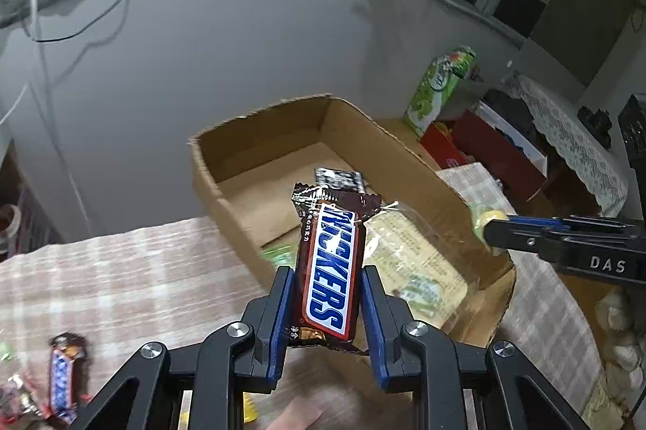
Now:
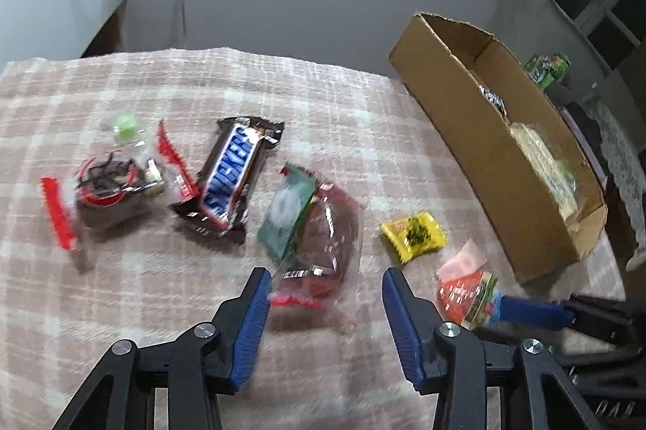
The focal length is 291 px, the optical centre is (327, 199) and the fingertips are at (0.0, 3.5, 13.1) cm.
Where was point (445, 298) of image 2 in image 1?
out of view
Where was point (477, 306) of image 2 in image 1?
out of view
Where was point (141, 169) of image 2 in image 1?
[19, 399]
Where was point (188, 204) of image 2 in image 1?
[50, 418]
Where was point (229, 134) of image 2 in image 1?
[52, 361]
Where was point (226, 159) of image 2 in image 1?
[56, 384]
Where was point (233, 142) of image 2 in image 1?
[56, 369]
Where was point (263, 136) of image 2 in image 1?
[74, 357]
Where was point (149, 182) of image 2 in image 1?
[26, 409]
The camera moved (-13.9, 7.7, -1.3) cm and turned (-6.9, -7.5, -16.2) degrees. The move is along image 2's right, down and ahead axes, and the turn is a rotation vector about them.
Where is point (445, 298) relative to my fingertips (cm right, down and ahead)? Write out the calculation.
Same point in image 1: out of view, so can't triangulate
Estimated depth ≈ 16.1 cm
Right of the camera ≈ 7.3 cm
Down from the camera ≈ 6.1 cm
Offset = (right, down, depth) - fingertips = (7.3, 6.1, 16.1) - (0.0, 3.5, 13.1) = (7.3, 2.6, 3.0) cm
Would the fingertips close on that exact spot? no
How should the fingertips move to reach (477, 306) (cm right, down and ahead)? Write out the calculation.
Same point in image 1: out of view, so can't triangulate
Estimated depth ≈ 15.4 cm
Right of the camera ≈ 9.3 cm
Down from the camera ≈ 6.7 cm
Offset = (right, down, depth) - fingertips = (9.3, 6.7, 15.4) - (0.0, 3.5, 13.1) = (9.3, 3.2, 2.3) cm
Would the fingertips close on that exact spot? no
